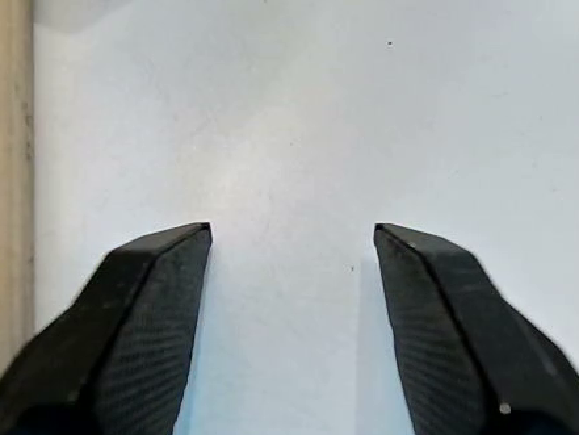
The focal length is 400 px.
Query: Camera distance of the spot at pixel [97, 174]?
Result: 109 millimeters.
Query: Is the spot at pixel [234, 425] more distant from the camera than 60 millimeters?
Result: Yes.
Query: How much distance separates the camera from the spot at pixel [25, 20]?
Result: 115 millimeters.
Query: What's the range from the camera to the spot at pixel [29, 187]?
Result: 107 millimeters.
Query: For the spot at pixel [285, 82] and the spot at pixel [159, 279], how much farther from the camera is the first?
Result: 52 millimeters.
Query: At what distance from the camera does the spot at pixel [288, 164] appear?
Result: 114 millimeters.
